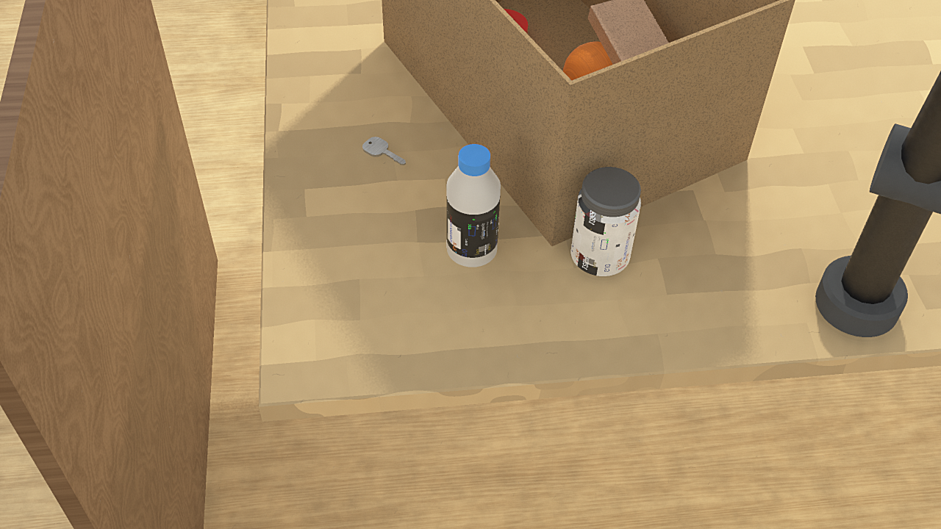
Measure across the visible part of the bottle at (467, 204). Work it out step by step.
True size ≈ 5.1 cm
Opposite edges: (446, 204), (499, 206)
Size in the image = sqrt((499 - 446)^2 + (206 - 204)^2) = 53 px
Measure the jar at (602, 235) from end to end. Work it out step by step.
True size ≈ 11.3 cm
Opposite edges: (594, 275), (616, 167)
Size in the image = sqrt((616 - 594)^2 + (275 - 167)^2) = 110 px
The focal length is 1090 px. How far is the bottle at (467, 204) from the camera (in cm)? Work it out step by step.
Distance from the camera = focal length * true size / size in the image = 1090 * 5.1 / 53 = 104.9 cm
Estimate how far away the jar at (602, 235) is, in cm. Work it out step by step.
Distance from the camera = focal length * true size / size in the image = 1090 * 11.3 / 110 = 112.0 cm
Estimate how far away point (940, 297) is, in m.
1.09
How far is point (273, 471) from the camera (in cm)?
181.1
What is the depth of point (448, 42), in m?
1.16
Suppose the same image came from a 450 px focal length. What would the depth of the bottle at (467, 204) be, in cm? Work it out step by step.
Distance from the camera = focal length * true size / size in the image = 450 * 5.1 / 53 = 43.3 cm
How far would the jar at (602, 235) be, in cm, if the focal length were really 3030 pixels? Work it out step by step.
Distance from the camera = focal length * true size / size in the image = 3030 * 11.3 / 110 = 311.3 cm
